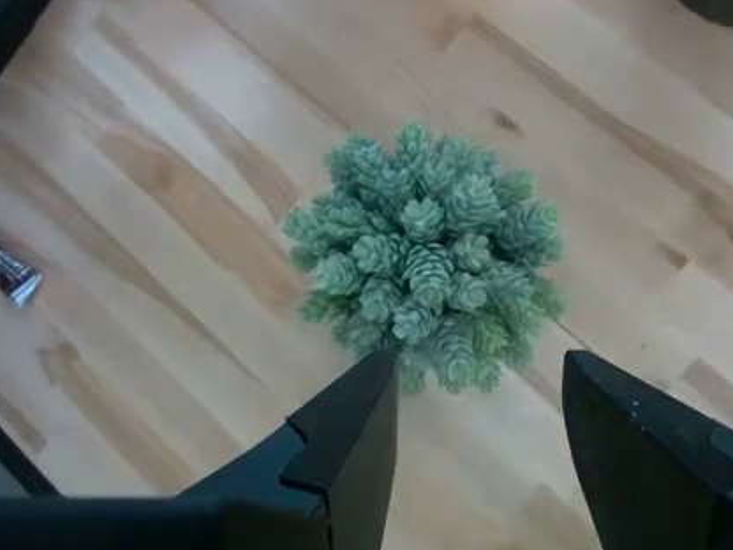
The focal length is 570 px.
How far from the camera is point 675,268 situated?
351mm

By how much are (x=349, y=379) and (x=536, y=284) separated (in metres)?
0.228

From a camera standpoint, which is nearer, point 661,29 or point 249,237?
point 661,29

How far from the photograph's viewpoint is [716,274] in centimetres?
34.3

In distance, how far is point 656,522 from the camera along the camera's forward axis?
6.9cm

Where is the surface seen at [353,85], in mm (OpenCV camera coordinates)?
(-8, -139, 428)

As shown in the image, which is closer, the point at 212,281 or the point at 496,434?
the point at 496,434

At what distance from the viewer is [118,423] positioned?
478 mm

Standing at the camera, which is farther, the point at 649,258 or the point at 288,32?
the point at 288,32

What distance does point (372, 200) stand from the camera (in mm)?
299

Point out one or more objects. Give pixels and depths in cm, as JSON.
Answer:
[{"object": "spiky green plant", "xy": [429, 261], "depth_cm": 26.5}]

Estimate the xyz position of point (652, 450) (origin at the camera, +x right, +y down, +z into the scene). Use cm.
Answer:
(3.7, 2.3, 6.9)

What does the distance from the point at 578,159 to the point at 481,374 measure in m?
0.174

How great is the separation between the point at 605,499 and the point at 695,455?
0.026 m

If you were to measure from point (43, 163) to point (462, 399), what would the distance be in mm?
394

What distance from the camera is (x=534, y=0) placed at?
0.388 meters

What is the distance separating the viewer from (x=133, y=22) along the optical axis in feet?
1.607

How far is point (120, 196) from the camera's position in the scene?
48.6 cm
